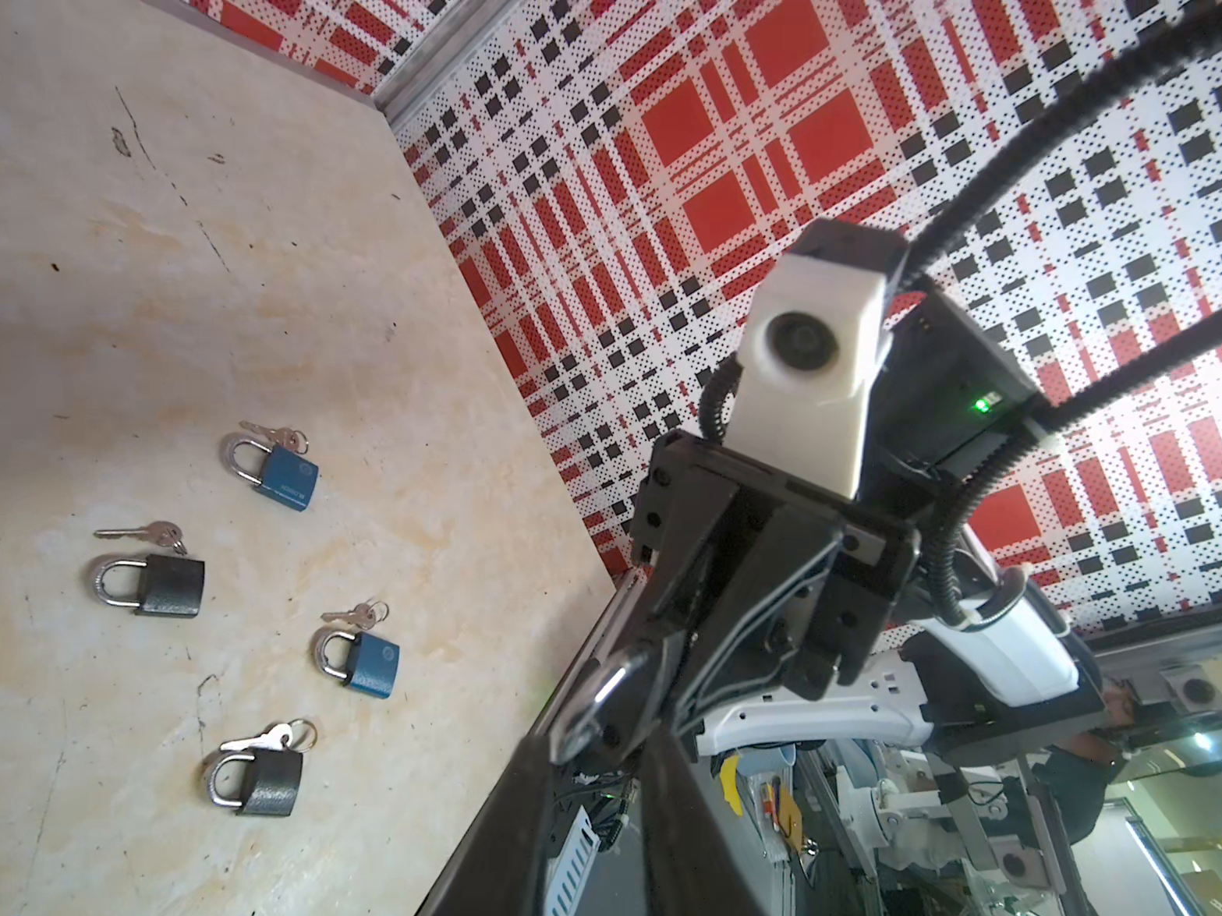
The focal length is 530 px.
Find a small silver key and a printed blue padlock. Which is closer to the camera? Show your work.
Small silver key: at (161, 531), depth ≈ 31.8 cm
Printed blue padlock: at (369, 670), depth ≈ 38.2 cm
Comparison: 31.8 < 38.2
Closer to the camera: small silver key
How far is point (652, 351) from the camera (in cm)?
73.9
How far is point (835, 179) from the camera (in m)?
0.616
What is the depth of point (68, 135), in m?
0.358
